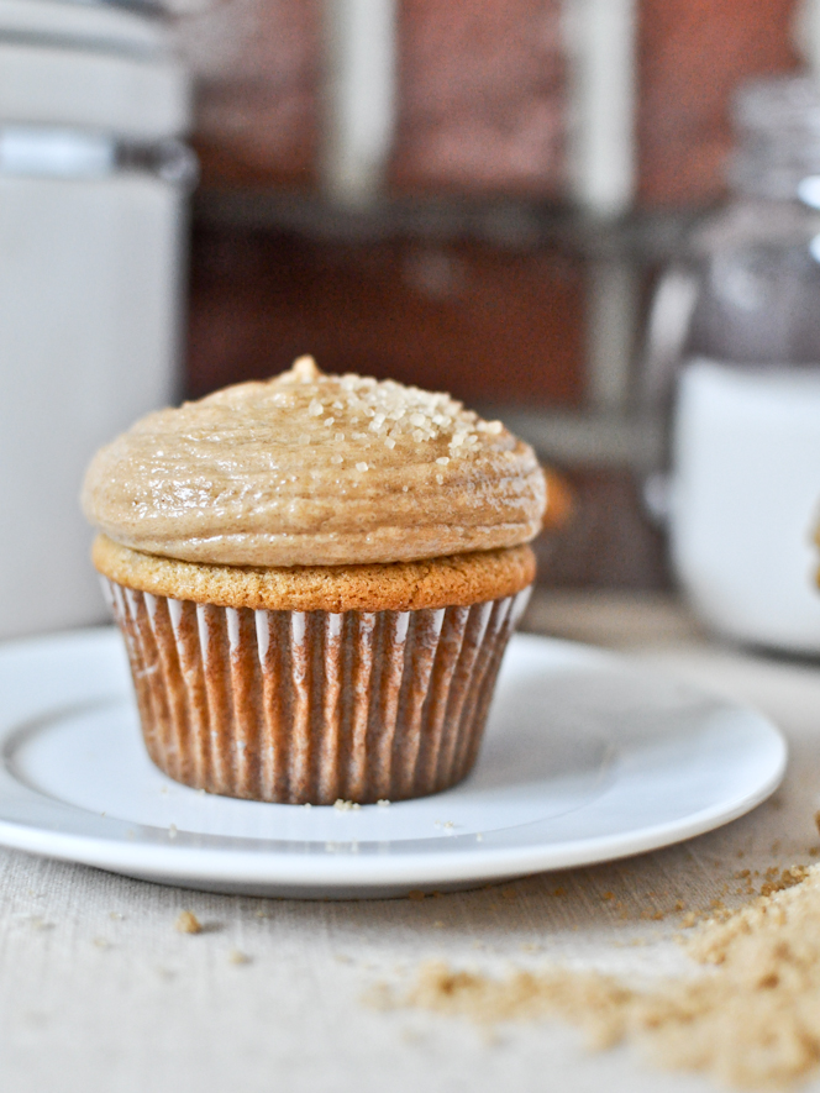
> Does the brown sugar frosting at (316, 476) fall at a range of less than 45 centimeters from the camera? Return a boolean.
True
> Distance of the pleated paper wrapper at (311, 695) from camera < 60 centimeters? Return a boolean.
True
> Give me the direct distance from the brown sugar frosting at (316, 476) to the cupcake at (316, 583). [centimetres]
1.7 centimeters.
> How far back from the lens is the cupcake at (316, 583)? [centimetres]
28.5 centimeters.
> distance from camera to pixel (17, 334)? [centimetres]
38.5 centimeters.
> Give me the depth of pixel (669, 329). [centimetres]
42.9 centimeters.
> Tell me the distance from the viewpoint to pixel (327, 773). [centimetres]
29.6 centimeters.
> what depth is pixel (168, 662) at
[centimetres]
30.0 centimeters.
